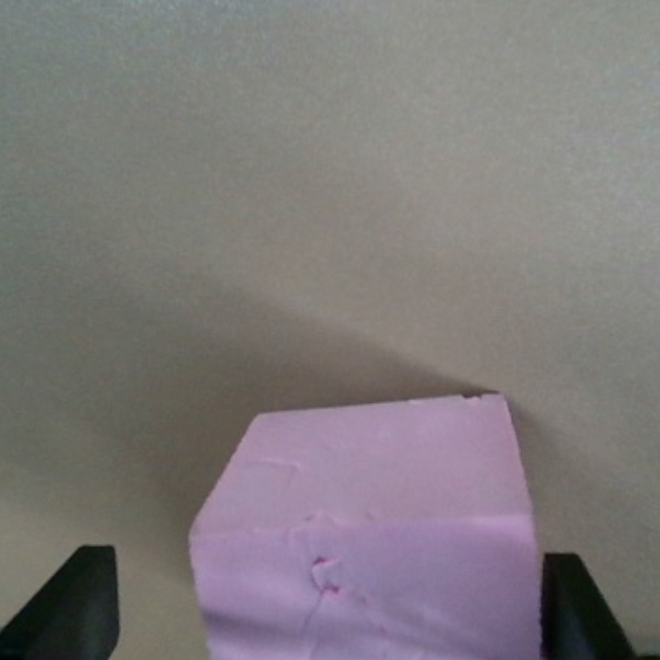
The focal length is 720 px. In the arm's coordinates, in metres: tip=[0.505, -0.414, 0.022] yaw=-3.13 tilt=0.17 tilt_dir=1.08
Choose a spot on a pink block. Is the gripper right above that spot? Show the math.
Pink block: pixel (367, 579)
Where the gripper would land: (330, 589)
Error right in the picture ≈ 0.012 m
Error up in the picture ≈ 0.024 m
Picture right, in the arm's axes = (cos(yaw), sin(yaw)) = (cos(-3.13), sin(-3.13)) = (-1.000, -0.012)
Picture up, in the arm's axes = (-sin(yaw), cos(yaw)) = (0.012, -1.000)
Move = error right × picture right + error up × picture up = 0.012 × (-1.000, -0.012) + 0.024 × (0.012, -1.000) = (-0.012, -0.024) m
New position = tip + move = (0.505, -0.414) + (-0.012, -0.024) = (0.493, -0.438) m
Length of the move = √((-0.012)² + (-0.024)²) = 0.027 m
Lined up (within 0.02 m)? 0.027 ≥ 0.02, so no
